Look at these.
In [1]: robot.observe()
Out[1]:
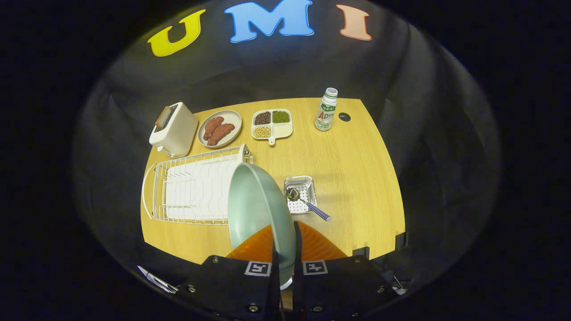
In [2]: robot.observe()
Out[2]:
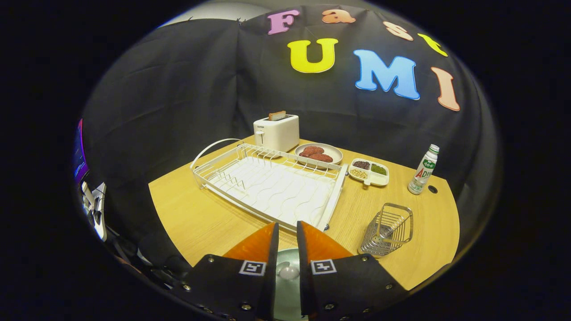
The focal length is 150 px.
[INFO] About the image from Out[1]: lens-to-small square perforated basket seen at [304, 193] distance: 0.397m
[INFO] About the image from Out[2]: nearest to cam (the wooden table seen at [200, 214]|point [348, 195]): The wooden table seen at [200, 214]
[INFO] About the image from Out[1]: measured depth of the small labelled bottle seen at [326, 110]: 0.406m
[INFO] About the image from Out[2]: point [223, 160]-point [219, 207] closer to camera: Point [219, 207]
